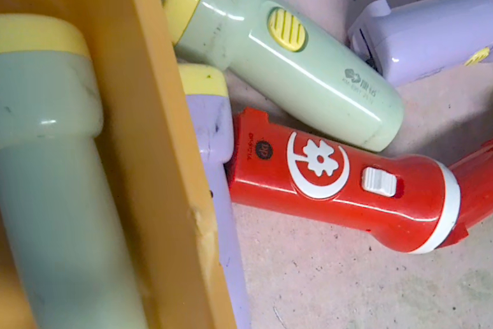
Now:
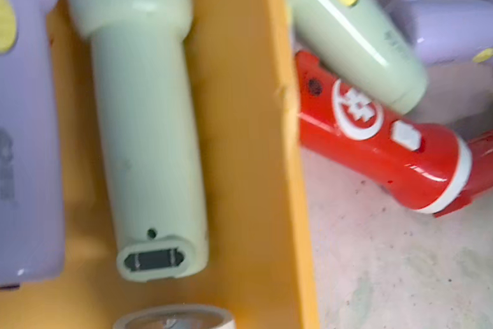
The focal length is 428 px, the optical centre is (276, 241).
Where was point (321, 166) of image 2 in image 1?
[290, 222]
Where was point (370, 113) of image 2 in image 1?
[334, 164]
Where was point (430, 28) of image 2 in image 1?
[403, 47]
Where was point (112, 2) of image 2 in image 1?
out of view
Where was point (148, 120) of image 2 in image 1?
[58, 247]
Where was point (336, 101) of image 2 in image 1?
[292, 161]
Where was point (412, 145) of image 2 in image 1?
[387, 192]
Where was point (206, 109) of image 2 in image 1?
[133, 208]
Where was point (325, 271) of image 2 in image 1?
out of view
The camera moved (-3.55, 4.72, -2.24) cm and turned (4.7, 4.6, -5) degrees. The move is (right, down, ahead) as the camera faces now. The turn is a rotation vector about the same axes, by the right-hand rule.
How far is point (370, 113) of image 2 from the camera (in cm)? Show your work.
Match in image 1: (334, 164)
Lens distortion: small, but non-square pixels can throw off triangulation
Depth by eye ~ 22.1 cm
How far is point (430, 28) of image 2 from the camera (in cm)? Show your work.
Match in image 1: (403, 47)
Lens distortion: small, but non-square pixels can throw off triangulation
Depth by eye ~ 24.8 cm
